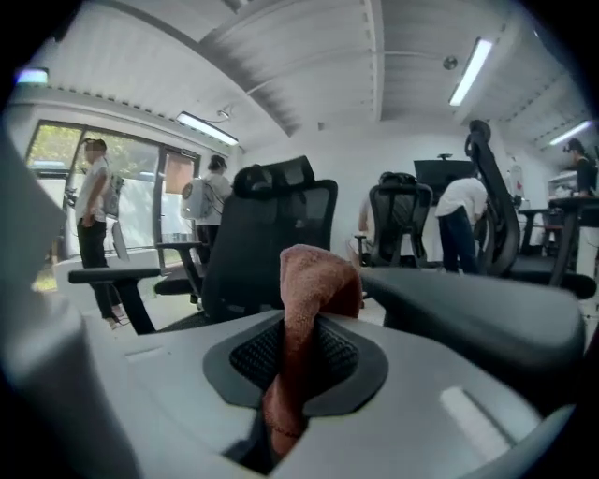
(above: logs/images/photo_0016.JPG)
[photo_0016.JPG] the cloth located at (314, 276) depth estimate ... 0.10 m.
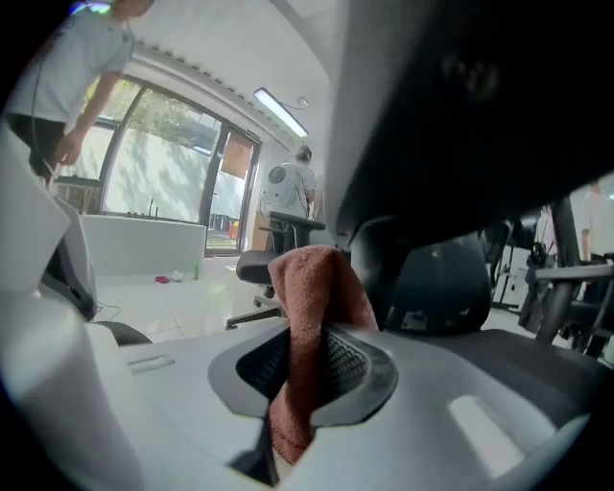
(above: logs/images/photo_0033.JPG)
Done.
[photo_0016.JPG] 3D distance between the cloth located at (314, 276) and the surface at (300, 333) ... 0.04 m.
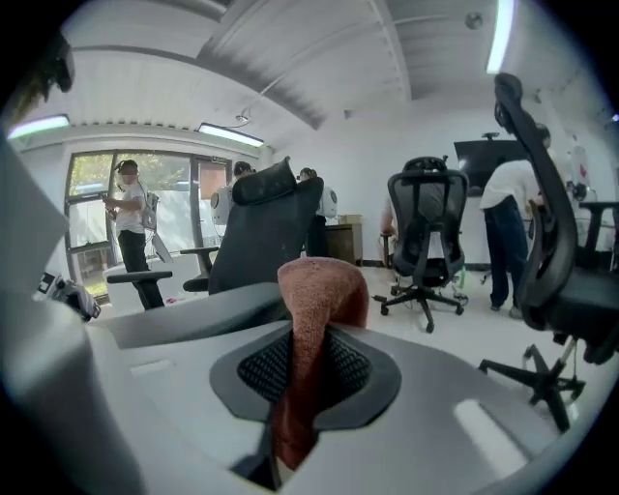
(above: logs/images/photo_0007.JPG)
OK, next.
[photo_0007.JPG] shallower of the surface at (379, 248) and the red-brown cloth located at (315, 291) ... The red-brown cloth located at (315, 291).
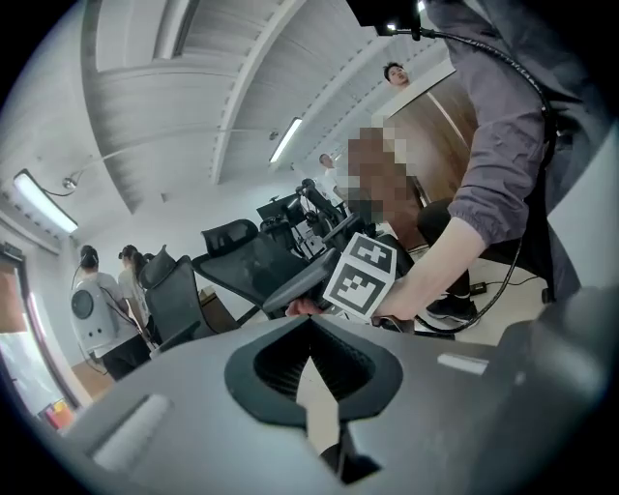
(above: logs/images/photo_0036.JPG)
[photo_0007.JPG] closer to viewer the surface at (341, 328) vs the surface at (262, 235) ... The surface at (341, 328).
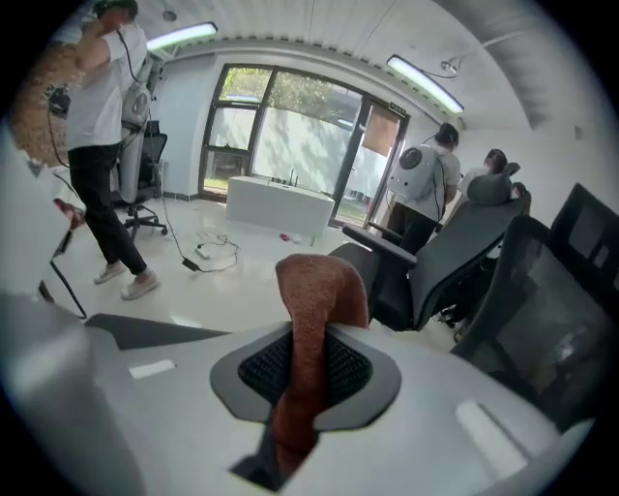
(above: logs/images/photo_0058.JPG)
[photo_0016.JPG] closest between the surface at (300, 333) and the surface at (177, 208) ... The surface at (300, 333).
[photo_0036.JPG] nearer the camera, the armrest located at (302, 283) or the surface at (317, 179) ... The armrest located at (302, 283).
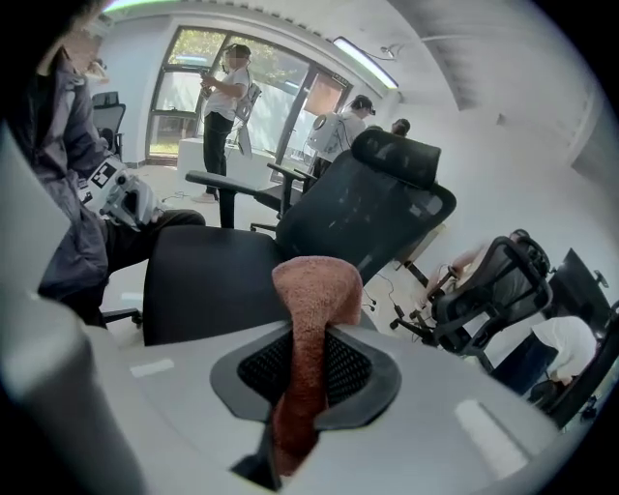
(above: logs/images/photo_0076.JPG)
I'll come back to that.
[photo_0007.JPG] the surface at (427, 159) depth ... 0.63 m.
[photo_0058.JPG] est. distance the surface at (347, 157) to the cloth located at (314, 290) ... 2.91 m.
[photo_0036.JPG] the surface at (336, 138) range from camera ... 3.81 m.
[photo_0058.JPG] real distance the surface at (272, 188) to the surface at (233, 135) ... 1.49 m.
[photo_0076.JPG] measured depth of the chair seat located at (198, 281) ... 0.31 m.
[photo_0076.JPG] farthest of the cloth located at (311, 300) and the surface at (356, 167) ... The surface at (356, 167).
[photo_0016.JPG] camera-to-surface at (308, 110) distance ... 2.16 m.
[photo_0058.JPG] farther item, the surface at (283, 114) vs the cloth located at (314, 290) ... The surface at (283, 114).
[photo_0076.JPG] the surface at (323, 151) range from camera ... 1.33 m.
